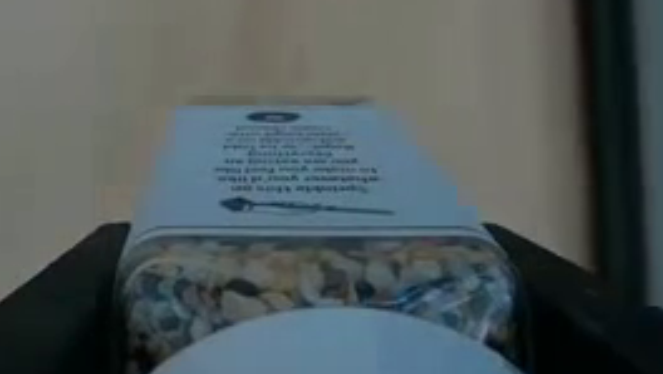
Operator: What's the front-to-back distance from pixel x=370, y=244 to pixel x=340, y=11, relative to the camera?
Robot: 271 mm
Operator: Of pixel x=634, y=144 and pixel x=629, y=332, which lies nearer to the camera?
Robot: Pixel x=629, y=332
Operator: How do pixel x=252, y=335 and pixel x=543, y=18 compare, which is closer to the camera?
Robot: Pixel x=252, y=335
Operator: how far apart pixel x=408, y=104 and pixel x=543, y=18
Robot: 73 mm
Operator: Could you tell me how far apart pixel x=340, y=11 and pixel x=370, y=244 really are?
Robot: 284 mm
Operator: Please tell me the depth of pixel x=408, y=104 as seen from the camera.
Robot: 369 mm
